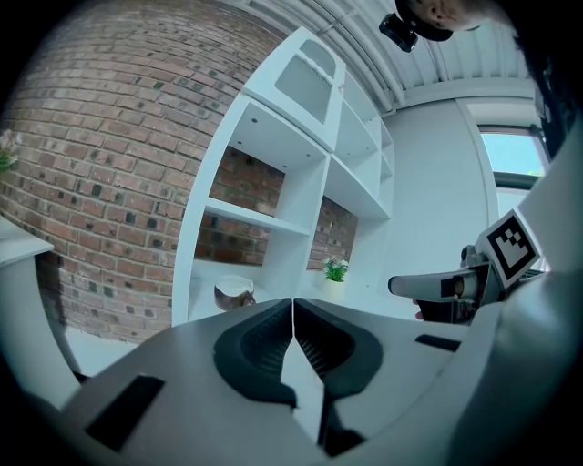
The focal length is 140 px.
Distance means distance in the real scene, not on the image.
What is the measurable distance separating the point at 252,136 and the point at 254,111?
0.10 m

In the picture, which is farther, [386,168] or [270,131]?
[386,168]

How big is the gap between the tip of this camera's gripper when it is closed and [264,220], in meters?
0.20

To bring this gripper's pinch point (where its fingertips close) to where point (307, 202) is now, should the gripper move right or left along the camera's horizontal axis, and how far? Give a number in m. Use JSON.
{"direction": "right", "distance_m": 0.038}

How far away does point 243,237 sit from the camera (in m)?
0.56

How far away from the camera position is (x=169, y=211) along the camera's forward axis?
0.38 meters

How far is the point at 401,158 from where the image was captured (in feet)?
2.55

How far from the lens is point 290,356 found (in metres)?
0.20

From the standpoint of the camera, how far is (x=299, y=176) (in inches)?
17.85

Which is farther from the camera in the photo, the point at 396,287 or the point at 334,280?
the point at 334,280

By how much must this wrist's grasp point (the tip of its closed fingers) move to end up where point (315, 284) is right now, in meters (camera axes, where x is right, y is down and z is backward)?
(0.122, 0.229, -0.604)

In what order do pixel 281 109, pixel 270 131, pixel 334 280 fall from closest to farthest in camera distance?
pixel 281 109 < pixel 270 131 < pixel 334 280

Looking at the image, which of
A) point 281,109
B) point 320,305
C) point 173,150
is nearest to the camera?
point 320,305

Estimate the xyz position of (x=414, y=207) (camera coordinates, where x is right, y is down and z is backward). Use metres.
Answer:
(0.768, -0.153, -0.683)

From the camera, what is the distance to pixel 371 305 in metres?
0.55

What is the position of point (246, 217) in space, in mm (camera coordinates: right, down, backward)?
(-93, -30, -275)

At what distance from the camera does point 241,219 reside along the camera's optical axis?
0.35m

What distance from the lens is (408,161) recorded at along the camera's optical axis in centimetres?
74.0

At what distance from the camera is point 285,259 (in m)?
0.41

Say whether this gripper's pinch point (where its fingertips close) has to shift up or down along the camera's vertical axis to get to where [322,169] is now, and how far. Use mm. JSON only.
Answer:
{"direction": "up", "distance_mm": 236}

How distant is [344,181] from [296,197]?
23.3 centimetres

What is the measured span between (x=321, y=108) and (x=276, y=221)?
15.09 inches

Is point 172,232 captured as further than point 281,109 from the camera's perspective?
Yes

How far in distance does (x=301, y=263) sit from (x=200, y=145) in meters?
0.55

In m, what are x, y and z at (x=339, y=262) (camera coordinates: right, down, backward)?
(0.226, 0.143, -0.626)

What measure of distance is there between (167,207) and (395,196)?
1206 mm

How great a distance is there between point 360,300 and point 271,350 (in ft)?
2.25
